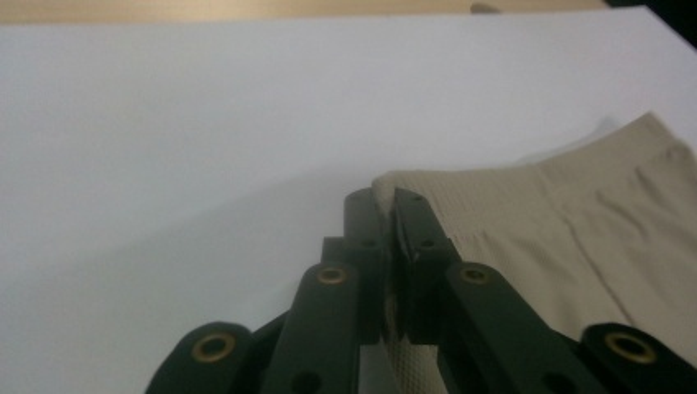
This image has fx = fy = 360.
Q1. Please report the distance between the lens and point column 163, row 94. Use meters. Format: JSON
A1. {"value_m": 0.146}

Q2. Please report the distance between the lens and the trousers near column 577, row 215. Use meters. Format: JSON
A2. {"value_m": 0.177}

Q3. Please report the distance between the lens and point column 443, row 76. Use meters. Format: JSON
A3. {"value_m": 0.214}

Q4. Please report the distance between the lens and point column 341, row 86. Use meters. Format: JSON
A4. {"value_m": 0.182}

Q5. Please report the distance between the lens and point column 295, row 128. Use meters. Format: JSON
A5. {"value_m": 0.158}

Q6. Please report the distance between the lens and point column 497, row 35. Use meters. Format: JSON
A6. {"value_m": 0.264}

